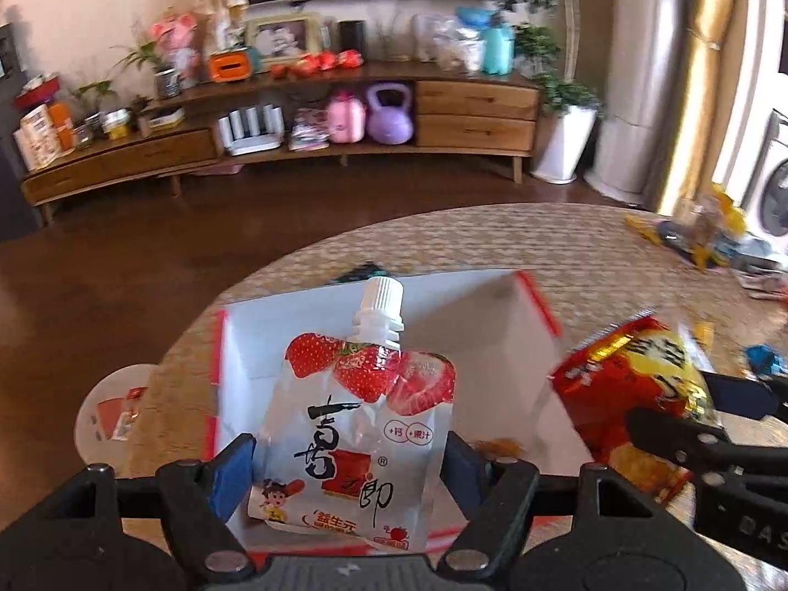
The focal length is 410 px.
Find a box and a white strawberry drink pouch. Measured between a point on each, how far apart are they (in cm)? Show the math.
Box: at (487, 319), depth: about 39.8 cm
White strawberry drink pouch: at (356, 426), depth: about 13.5 cm
Offset in the image plane: about 14.7 cm
Depth offset = 39.8 - 13.5 = 26.3 cm
Straight-line distance = sqrt(offset in the image plane^2 + depth offset^2) = sqrt(14.7^2 + 26.3^2) = 30.1 cm
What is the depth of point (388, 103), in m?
1.46
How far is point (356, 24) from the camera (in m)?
1.34
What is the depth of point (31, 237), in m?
1.75
